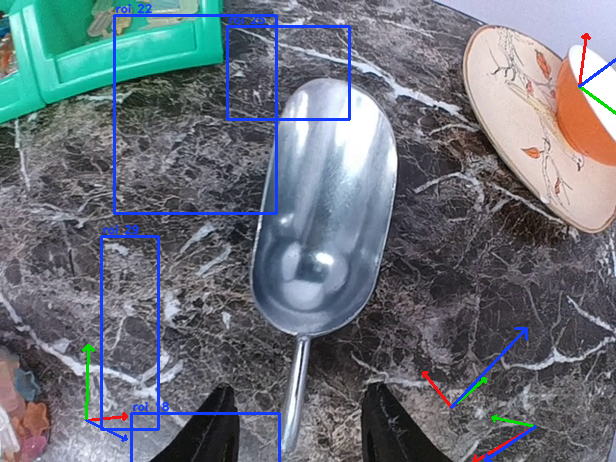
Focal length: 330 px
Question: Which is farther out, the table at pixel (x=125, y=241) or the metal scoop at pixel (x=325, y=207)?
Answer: the table

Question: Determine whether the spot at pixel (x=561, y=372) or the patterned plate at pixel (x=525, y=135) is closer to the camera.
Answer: the spot at pixel (x=561, y=372)

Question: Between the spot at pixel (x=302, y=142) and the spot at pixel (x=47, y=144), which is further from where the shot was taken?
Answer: the spot at pixel (x=47, y=144)

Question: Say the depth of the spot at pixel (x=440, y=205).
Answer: 198 mm

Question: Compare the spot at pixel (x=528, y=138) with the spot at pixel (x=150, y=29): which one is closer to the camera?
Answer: the spot at pixel (x=150, y=29)

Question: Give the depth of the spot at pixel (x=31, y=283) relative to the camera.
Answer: 155 mm

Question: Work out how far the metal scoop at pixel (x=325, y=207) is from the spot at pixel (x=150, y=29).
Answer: 149 mm

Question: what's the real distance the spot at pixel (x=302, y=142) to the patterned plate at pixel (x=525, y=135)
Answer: 198 mm

